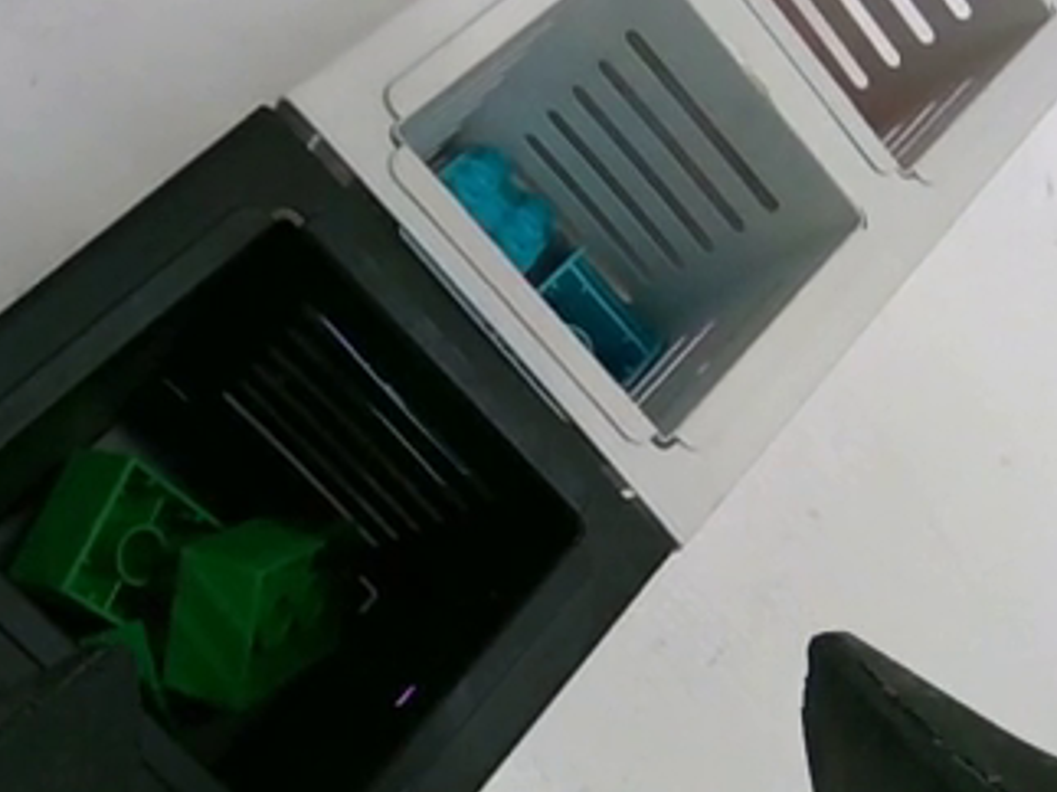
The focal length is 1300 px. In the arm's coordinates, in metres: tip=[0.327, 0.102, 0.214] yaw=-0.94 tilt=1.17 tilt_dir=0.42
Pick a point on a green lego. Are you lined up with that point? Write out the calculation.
Green lego: at (253, 623)
Where the gripper would land if lowered straight down: (184, 748)
Error right in the picture ~ 0.008 m
Error up in the picture ~ 0.024 m
Picture right, in the arm's axes = (cos(yaw), sin(yaw)) = (cos(-0.94), sin(-0.94)) = (0.590, -0.808)
Picture up, in the arm's axes = (-sin(yaw), cos(yaw)) = (0.808, 0.590)
Move = error right * picture right + error up * picture up = 0.008 * (0.590, -0.808) + 0.024 * (0.808, 0.590) = (0.024, 0.008) m
New position = tip + move = (0.327, 0.102) + (0.024, 0.008) = (0.351, 0.110) m
Distance to move = sqrt(0.024**2 + 0.008**2) = 0.025 m
Lined up (within 0.02 m)? 0.025 >= 0.02, so no
